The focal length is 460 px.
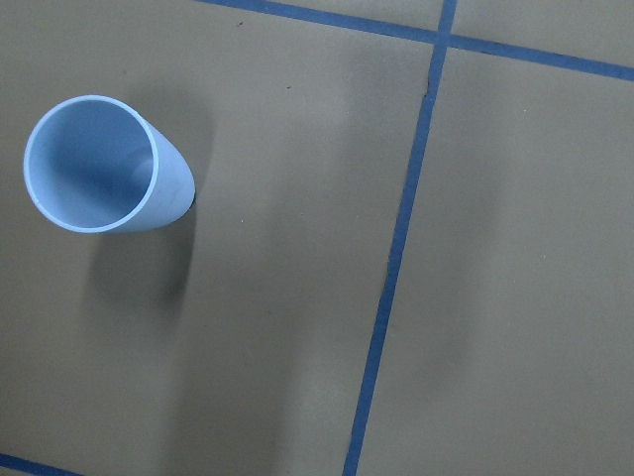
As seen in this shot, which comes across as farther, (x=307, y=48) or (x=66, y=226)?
(x=307, y=48)

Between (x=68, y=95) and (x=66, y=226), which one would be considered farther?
(x=68, y=95)

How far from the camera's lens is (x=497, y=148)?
1.149 feet

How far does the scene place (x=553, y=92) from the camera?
1.147ft

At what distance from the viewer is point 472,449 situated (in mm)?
343

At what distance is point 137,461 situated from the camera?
35.7 centimetres

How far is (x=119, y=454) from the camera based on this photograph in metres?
0.358

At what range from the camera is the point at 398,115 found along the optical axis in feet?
1.166

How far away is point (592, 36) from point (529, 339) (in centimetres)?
23.7

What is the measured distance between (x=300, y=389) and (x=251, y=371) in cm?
4.1

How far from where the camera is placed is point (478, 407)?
0.344m

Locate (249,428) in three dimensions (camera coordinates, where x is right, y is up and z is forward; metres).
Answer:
(-0.053, -0.148, 0.353)

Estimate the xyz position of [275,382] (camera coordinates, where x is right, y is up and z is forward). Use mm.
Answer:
(-33, -112, 353)

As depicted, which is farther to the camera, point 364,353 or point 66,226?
point 364,353

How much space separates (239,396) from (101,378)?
0.362 ft

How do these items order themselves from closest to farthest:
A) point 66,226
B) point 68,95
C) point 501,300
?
point 66,226
point 501,300
point 68,95

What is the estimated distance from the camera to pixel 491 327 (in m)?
0.346

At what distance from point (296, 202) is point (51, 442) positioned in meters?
0.272

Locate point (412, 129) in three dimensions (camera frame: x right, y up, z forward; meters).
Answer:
(0.073, 0.083, 0.354)

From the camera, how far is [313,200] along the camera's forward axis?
357 mm

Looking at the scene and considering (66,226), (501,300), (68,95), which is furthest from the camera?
(68,95)

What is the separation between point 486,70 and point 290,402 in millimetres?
296

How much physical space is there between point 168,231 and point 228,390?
0.434 feet
